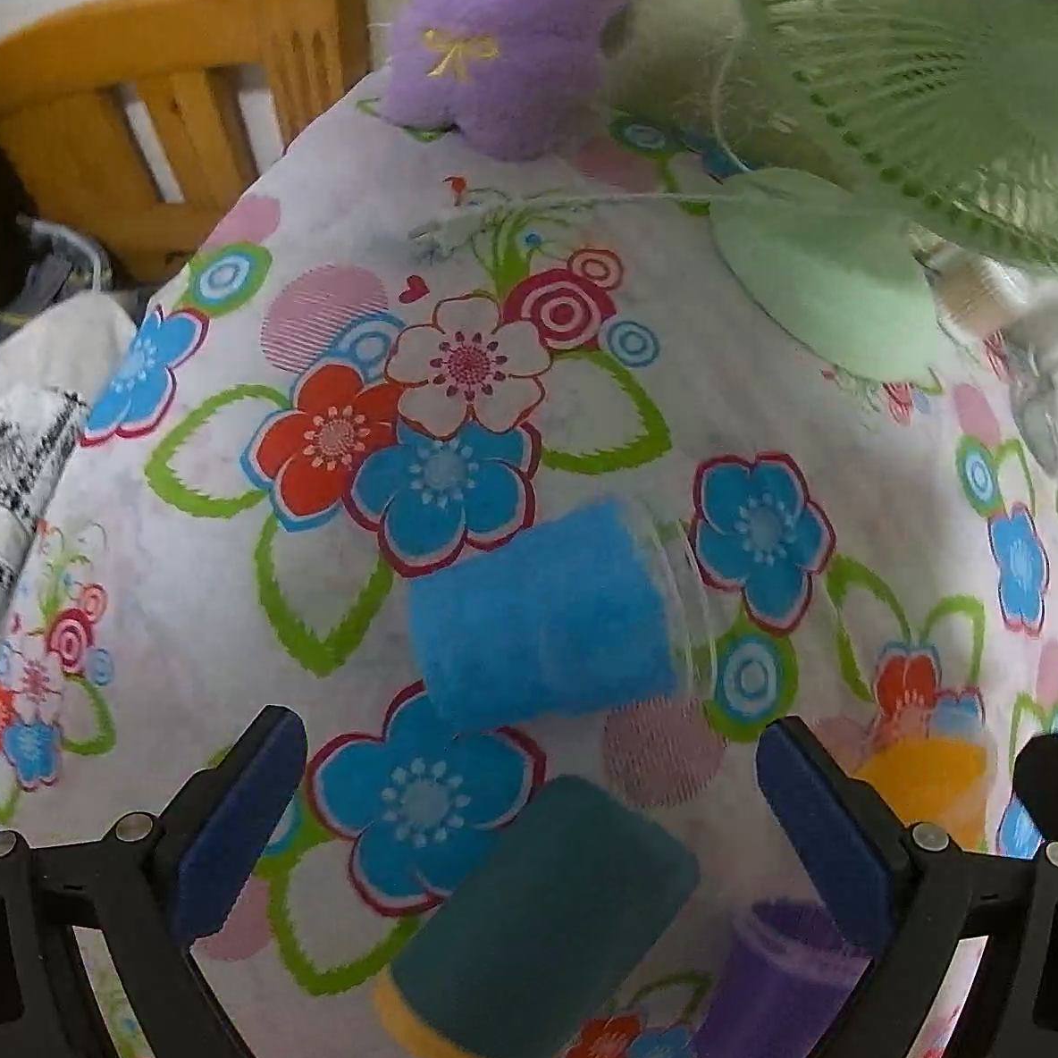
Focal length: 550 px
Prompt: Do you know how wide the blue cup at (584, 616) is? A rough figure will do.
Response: About 2 inches, judging by the image.

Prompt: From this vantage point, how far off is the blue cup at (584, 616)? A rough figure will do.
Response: Its depth is about 6 inches.

